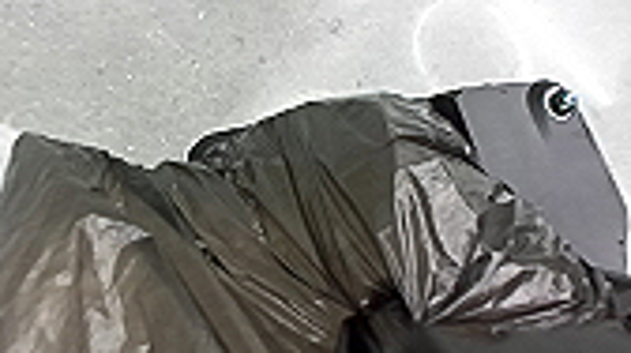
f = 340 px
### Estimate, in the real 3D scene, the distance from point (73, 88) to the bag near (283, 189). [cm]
roughly 72.7 cm

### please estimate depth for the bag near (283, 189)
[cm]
Close to 15.1 cm.

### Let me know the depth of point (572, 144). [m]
Looks like 0.535 m.

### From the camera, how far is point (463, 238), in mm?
Around 124 mm.

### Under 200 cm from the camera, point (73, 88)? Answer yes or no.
Yes.

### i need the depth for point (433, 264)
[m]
Looks like 0.117 m.

